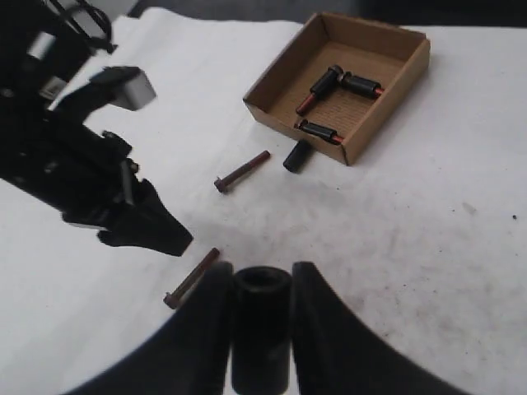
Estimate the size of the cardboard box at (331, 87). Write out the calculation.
Real size ≈ 16.9 cm
Opposite edges: (293, 137), (381, 23)
Size in the image = √((381 - 293)² + (137 - 23)²) = 144 px
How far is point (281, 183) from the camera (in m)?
0.452
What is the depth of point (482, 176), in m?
0.374
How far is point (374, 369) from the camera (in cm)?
6.7
